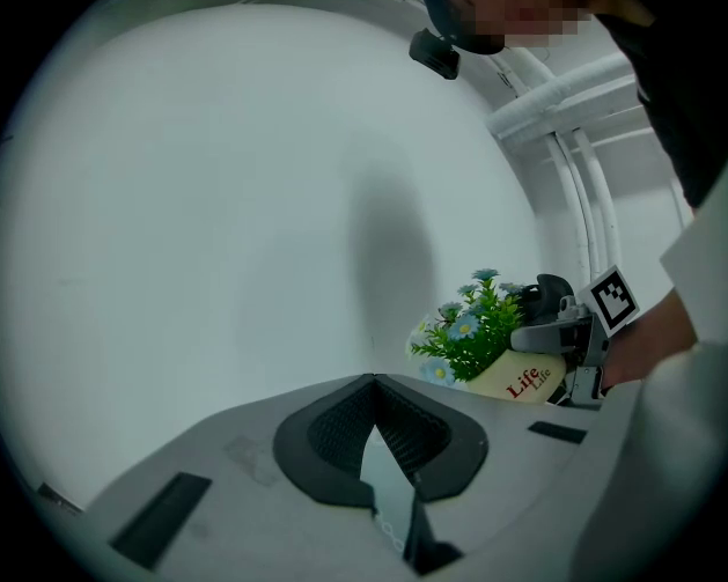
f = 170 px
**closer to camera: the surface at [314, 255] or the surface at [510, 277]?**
the surface at [314, 255]

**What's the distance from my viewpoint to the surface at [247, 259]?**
10.4 inches

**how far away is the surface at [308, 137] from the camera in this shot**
11.7 inches

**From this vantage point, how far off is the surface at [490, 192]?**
22.8 inches

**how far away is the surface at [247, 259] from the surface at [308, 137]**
11.6 inches

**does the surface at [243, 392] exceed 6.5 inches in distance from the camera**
yes

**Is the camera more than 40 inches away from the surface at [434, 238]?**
no

